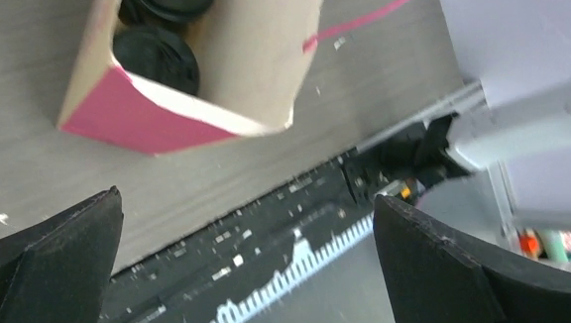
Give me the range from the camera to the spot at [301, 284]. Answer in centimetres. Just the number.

58.8

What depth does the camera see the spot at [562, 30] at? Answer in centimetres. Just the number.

72.4

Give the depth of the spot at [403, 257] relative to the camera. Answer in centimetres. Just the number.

12.2

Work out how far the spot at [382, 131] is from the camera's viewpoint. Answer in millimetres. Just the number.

700

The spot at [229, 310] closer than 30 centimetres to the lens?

no

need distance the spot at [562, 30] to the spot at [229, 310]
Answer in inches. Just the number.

27.0

